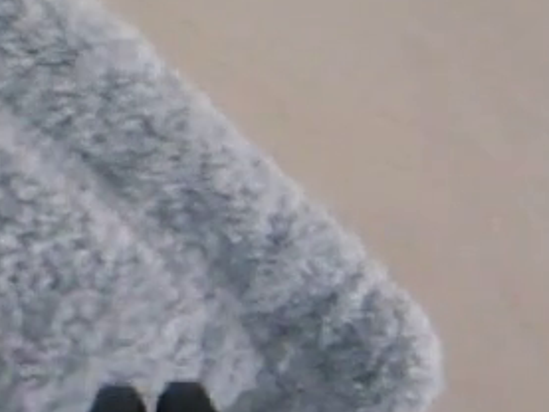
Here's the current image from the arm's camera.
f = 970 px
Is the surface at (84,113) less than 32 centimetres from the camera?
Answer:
yes
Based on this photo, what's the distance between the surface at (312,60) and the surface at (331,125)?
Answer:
around 1.0 centimetres
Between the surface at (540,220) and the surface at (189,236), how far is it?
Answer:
around 5.3 centimetres
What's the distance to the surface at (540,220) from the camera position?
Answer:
around 15.1 centimetres
